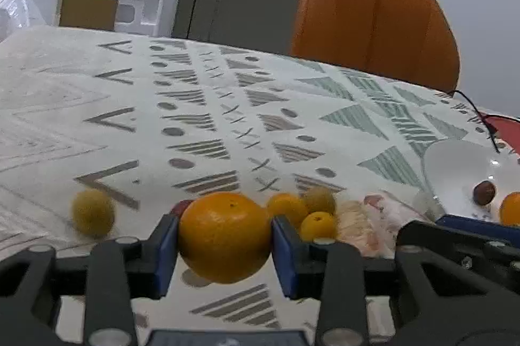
how far is the whole orange at column 225, row 236 from the orange chair at column 375, row 21 in real life
Reply in plain English.
roughly 0.837 metres
Width across the yellowish-green round fruit, please. Reply in plain English.
Close to 0.028 metres.
Looking at this photo, is the orange chair or the table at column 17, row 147 farther from where the picture was taken? Reply in plain English.
The orange chair, I'd say.
What is the distance between the camera and the whole orange? Reply in plain English.
Close to 0.132 metres.
